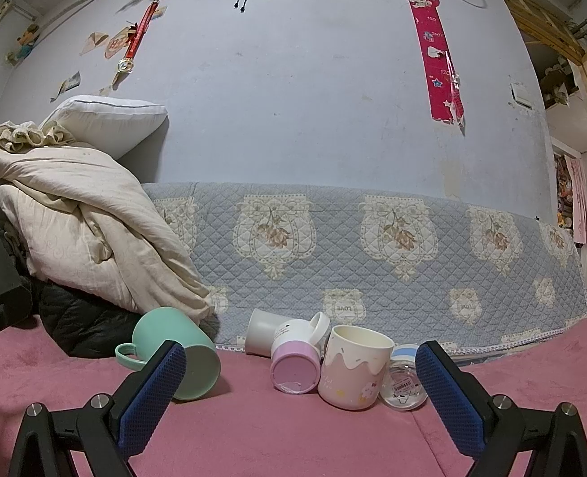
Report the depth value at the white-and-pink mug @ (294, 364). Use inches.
12.3 in

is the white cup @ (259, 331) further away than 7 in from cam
yep

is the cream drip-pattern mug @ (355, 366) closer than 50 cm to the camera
yep

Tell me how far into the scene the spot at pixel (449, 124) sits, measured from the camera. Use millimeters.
687 mm

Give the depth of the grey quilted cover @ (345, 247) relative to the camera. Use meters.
0.592 m

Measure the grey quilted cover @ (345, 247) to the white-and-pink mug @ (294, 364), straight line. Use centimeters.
33.0 cm

